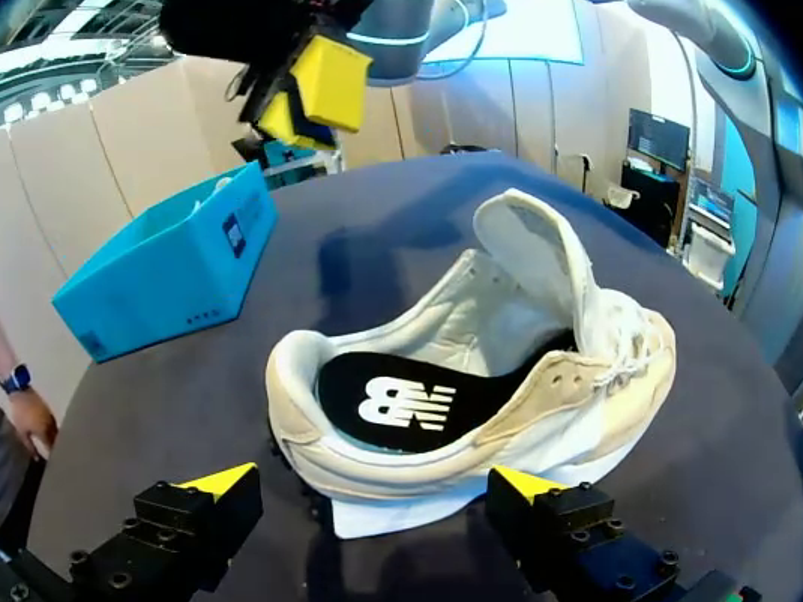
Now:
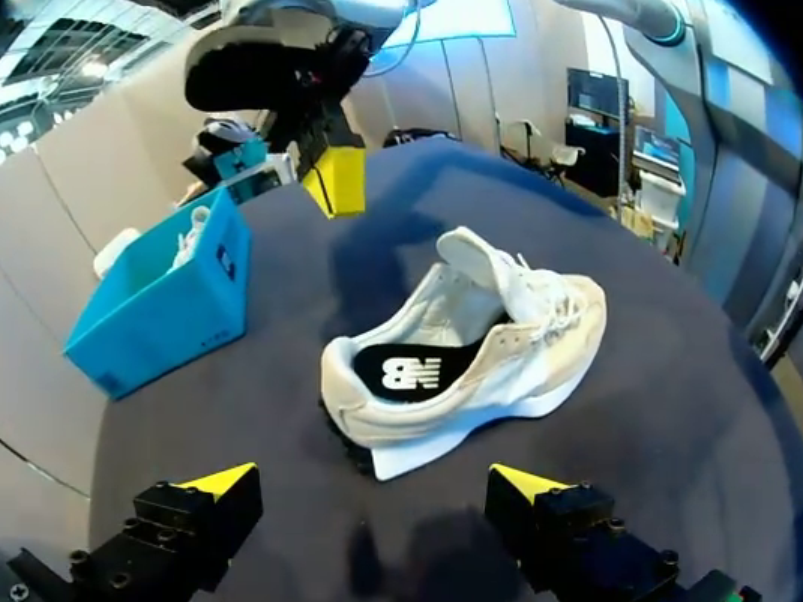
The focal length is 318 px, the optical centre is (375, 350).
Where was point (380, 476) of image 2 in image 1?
[340, 533]
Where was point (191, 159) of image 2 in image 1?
[241, 141]
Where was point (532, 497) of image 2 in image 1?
on the gripper
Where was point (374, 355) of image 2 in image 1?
[357, 367]
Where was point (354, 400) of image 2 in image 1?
[302, 430]
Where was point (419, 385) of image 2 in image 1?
[415, 422]
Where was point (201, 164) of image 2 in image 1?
[250, 147]
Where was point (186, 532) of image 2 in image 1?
on the gripper
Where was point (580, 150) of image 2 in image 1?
[634, 194]
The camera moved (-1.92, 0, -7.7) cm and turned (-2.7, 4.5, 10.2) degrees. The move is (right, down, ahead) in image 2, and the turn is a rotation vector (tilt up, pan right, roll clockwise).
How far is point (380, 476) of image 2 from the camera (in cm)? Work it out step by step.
Match in image 1: (340, 533)
Lens distortion: too large to triangulate
Estimated depth: about 25.0 cm
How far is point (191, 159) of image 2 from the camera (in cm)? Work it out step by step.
Match in image 1: (241, 141)
Lens distortion: too large to triangulate
Estimated depth: about 134.7 cm
